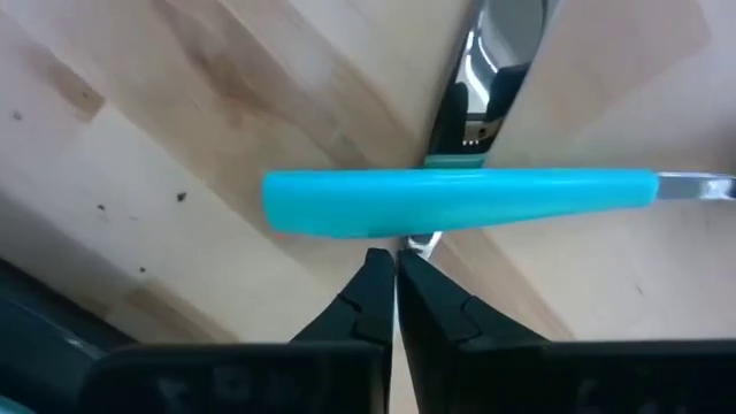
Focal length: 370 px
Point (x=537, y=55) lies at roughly 9.7 centimetres from the camera.
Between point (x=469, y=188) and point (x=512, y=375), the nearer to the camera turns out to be point (x=512, y=375).
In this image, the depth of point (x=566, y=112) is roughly 10.3 centimetres.
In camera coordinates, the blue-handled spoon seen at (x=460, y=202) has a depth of 9.8 centimetres.
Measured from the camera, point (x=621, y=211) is 11.6 centimetres away.
